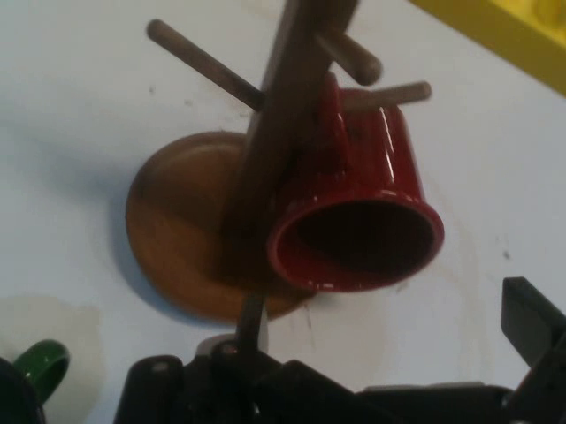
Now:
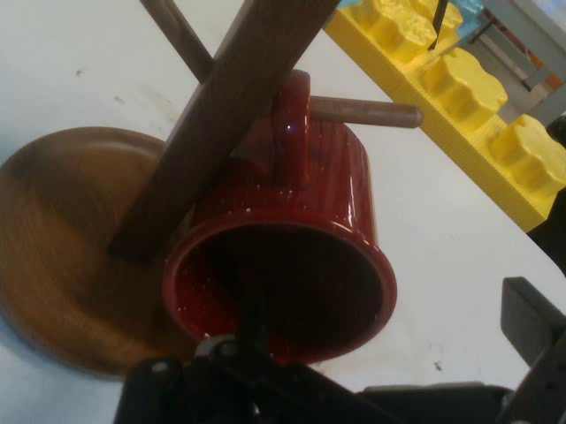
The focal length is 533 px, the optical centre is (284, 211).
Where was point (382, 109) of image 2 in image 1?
[396, 95]
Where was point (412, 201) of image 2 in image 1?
[461, 111]
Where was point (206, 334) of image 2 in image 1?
[309, 281]
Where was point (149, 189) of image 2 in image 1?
[238, 189]
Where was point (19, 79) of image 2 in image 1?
[112, 111]
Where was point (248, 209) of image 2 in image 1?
[315, 197]
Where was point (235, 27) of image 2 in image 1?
[273, 73]
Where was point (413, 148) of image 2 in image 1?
[454, 57]
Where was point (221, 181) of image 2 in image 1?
[290, 173]
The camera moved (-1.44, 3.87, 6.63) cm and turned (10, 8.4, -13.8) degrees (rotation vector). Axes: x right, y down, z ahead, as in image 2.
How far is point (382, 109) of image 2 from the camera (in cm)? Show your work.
Match in image 1: (396, 95)
Lens distortion: small
With the camera's turn undone = (396, 95) rotated by (-10, -8.4, 13.8) degrees = (328, 210)
Disparity in y = 210 - 109 = 101 px
Pixels from centre = 210 - 211 = -1 px
Depth = (focal length * move down - pixels from centre * move ahead) / disparity = (533 * 3.87 - (-1) * 6.63) / 101 = (2062.71 - (-6.63)) / 101 = 2069.34 / 101 = 20.5 cm
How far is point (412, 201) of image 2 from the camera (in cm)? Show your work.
Match in image 1: (461, 111)
Lens distortion: small
With the camera's turn undone = (461, 111) rotated by (-10, -8.4, 13.8) degrees = (384, 240)
Disparity in y = 240 - 201 = 39 px
Pixels from centre = 240 - 211 = 29 px
Depth = (focal length * move down - pixels from centre * move ahead) / disparity = (533 * 3.87 - 29 * 6.63) / 39 = (2062.71 - 192.27) / 39 = 1870.44 / 39 = 48.0 cm
